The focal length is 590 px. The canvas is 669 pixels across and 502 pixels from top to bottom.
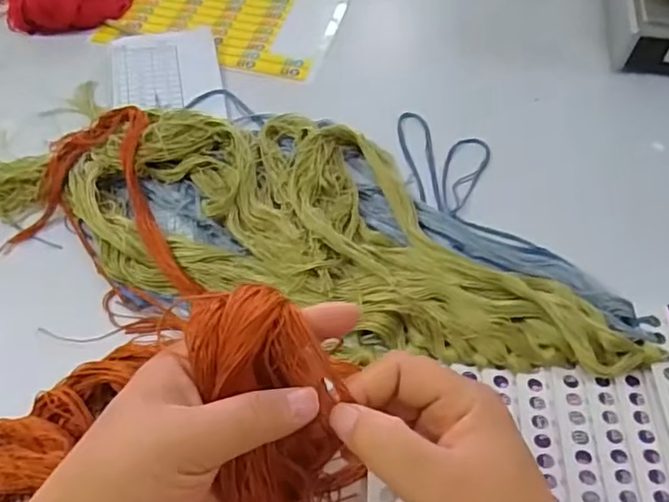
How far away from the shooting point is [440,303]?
0.45 metres

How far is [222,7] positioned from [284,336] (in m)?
0.55

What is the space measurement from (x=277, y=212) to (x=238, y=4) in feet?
1.08

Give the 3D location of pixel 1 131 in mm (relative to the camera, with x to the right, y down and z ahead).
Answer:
(-329, -118, 574)

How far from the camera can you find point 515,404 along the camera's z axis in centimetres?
42.7

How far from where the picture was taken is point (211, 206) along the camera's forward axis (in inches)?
19.48

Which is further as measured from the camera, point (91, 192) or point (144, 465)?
point (91, 192)

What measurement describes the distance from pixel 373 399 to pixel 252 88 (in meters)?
0.45

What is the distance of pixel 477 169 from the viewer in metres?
0.55

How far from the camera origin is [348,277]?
0.47m

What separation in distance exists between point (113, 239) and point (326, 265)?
17.8cm

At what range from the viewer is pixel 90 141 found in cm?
53.9

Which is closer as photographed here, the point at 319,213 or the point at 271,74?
the point at 319,213

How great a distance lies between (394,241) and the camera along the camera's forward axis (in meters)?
0.50

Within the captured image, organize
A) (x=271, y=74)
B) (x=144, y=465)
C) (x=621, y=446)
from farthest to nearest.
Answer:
(x=271, y=74), (x=621, y=446), (x=144, y=465)

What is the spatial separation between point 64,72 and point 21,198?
17.4 centimetres

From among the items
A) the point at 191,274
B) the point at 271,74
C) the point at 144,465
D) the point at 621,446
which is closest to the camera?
the point at 144,465

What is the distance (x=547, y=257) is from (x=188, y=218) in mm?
305

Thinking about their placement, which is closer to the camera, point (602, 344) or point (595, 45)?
point (602, 344)

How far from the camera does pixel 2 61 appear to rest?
0.63 meters

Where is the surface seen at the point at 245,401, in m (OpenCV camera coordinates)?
(-0.035, 0.059, 0.229)

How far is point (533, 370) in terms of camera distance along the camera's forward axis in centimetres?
43.9

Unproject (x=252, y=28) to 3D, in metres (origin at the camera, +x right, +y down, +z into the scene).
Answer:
(-0.093, -0.251, 0.662)
